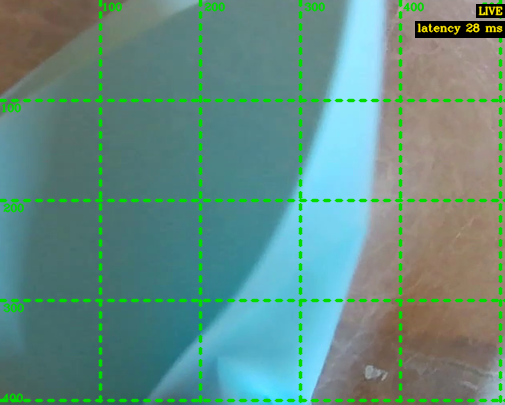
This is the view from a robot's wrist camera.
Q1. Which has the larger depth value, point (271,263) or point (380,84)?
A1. Between point (271,263) and point (380,84), the one lying at greater depth is point (380,84).

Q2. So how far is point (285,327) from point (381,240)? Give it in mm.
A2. Taking depth into account, point (285,327) and point (381,240) are 45 mm apart.

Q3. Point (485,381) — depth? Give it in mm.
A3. The image puts point (485,381) at a depth of 196 mm.

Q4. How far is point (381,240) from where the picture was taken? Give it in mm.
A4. The estimated depth of point (381,240) from the camera is 133 mm.

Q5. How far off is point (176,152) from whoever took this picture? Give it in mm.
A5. The depth of point (176,152) is 80 mm.

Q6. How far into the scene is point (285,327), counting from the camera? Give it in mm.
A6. The camera's distance to point (285,327) comes out to 99 mm.

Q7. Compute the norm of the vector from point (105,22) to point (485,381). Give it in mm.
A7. As the crow flies, point (105,22) to point (485,381) is 196 mm.

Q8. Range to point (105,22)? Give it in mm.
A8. The z-distance from the camera to point (105,22) is 79 mm.

